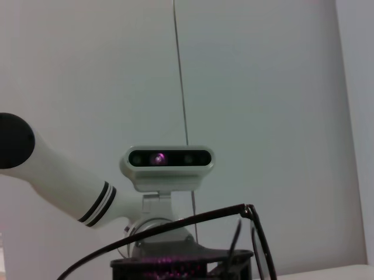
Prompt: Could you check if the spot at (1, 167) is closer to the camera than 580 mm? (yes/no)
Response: Yes.

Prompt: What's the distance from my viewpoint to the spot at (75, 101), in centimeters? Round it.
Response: 73 cm.

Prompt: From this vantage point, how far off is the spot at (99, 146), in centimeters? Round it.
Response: 75 cm.

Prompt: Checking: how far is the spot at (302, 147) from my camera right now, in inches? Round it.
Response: 32 in.

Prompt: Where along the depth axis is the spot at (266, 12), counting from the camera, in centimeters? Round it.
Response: 78 cm.

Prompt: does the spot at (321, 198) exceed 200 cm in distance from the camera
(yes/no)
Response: No.

